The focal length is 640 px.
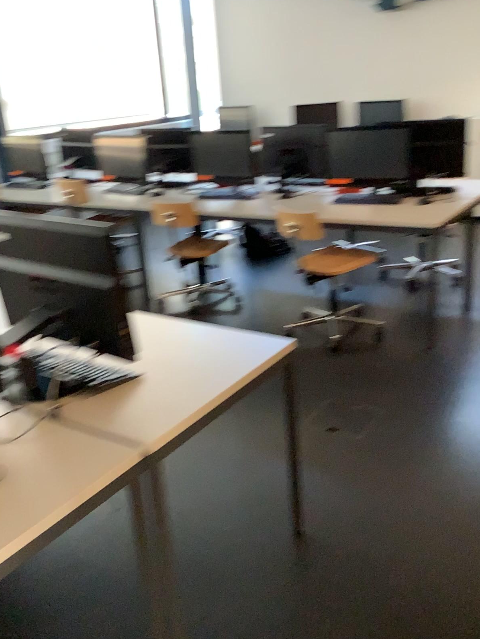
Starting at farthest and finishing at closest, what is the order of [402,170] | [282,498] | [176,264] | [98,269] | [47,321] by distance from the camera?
1. [176,264]
2. [402,170]
3. [282,498]
4. [47,321]
5. [98,269]

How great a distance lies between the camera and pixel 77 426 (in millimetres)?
1669

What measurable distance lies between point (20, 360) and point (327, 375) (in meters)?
2.05

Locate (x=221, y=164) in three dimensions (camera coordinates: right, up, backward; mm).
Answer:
(-129, 1111, -4560)

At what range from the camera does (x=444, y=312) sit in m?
4.28

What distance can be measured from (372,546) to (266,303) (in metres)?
2.58

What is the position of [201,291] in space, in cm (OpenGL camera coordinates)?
(-29, 21, -474)

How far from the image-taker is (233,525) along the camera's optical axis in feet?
7.83

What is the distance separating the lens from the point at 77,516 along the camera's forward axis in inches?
54.9

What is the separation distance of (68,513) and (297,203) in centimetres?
298

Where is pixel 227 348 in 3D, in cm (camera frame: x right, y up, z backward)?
(-4, -9, -209)

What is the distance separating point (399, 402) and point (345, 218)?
1.10 m

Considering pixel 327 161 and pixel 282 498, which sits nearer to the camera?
pixel 282 498

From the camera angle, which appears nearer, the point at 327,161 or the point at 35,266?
the point at 35,266

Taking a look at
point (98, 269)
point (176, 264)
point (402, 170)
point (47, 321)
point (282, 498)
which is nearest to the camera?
point (98, 269)

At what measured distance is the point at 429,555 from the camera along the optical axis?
7.12 feet

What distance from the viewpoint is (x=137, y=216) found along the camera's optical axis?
440 cm

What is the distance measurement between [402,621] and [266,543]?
541 millimetres

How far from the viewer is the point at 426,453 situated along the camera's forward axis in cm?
274

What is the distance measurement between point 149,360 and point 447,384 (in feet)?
6.12

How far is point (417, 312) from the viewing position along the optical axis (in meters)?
4.17

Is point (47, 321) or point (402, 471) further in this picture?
point (402, 471)

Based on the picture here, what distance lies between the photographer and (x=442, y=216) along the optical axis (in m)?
3.66
